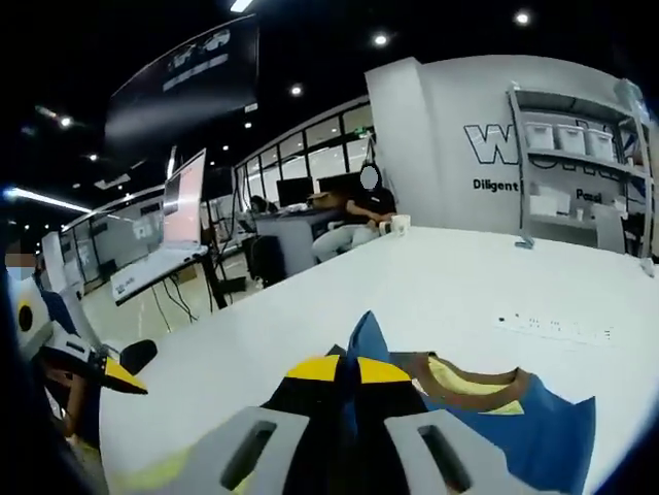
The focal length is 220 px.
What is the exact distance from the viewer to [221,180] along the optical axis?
2112mm

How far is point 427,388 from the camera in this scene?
18.8 centimetres

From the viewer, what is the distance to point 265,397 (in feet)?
0.68

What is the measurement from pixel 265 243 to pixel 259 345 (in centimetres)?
221.5

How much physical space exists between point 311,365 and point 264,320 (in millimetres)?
320

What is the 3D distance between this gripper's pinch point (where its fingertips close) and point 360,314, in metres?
0.24

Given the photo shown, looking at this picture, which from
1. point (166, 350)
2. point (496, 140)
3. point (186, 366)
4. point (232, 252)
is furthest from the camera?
point (232, 252)

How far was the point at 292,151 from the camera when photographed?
13.897 feet

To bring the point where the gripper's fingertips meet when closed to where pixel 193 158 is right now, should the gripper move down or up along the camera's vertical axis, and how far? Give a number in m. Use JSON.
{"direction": "up", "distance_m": 0.321}

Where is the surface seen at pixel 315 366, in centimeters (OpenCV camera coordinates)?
(-1.2, 5.1, 9.4)

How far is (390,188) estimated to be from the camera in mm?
2391

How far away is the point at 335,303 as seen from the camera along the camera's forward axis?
16.16 inches

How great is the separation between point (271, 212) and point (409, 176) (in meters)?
1.90

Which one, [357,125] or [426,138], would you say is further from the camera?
[357,125]

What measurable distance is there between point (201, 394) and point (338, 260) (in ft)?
1.68

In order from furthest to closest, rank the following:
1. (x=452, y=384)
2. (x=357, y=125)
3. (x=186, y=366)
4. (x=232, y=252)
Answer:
(x=232, y=252) → (x=357, y=125) → (x=186, y=366) → (x=452, y=384)

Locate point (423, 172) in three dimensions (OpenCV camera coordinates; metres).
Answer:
(0.900, -0.936, 2.139)

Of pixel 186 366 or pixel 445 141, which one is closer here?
pixel 186 366

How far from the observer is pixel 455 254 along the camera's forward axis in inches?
22.09

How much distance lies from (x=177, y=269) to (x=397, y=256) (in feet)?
1.90

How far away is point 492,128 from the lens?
1.61 meters

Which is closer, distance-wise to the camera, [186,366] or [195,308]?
[186,366]

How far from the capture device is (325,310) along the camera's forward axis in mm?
390

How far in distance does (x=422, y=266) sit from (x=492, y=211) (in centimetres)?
210.8

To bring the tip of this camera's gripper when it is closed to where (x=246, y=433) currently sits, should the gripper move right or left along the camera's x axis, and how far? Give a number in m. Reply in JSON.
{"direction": "left", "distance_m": 0.040}

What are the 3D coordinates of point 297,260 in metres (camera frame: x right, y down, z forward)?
(-0.475, 0.022, 2.315)

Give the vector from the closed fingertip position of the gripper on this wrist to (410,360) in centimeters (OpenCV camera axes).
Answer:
(7.1, 6.7, 10.5)
